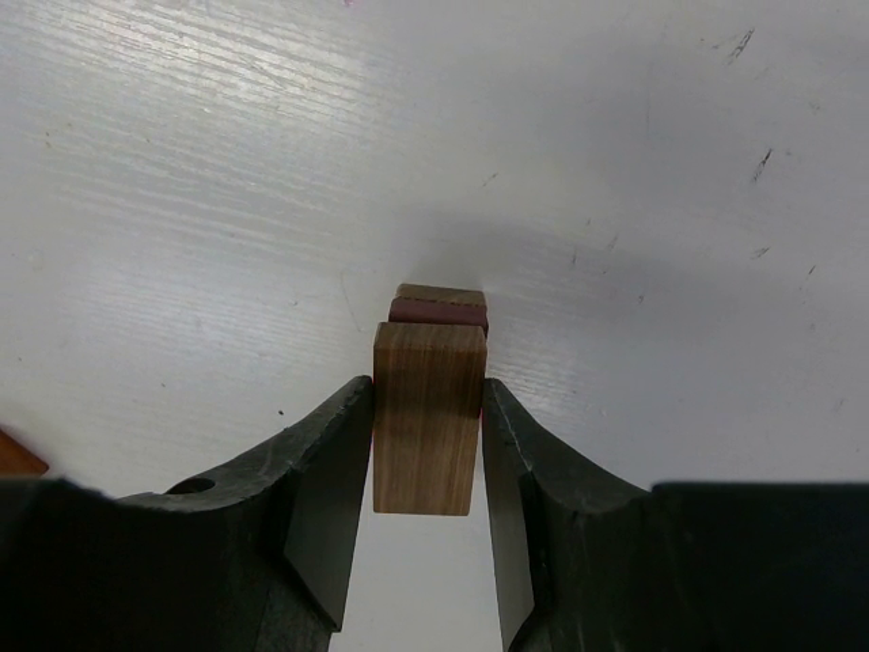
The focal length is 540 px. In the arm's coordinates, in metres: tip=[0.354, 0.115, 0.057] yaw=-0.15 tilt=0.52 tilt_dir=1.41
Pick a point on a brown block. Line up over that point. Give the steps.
Brown block: at (429, 367)
Spot straight below the gripper: (425, 390)
Gap right in the image ≈ 0.001 m
Gap up in the image ≈ 0.012 m
Image right, in the arm's axes = (cos(yaw), sin(yaw)) = (cos(-0.15), sin(-0.15)) = (0.989, -0.149)
Image up, in the arm's axes = (-sin(yaw), cos(yaw)) = (0.149, 0.989)
Move = gap right × image right + gap up × image up = 0.001 × (0.989, -0.149) + 0.012 × (0.149, 0.989) = (0.003, 0.012) m
Target = tip + move = (0.354, 0.115) + (0.003, 0.012) = (0.357, 0.127) m
Distance to move = √(0.003² + 0.012²) = 0.012 m
Lined up to begin with (within 0.02 m)? 0.012 < 0.02, so yes
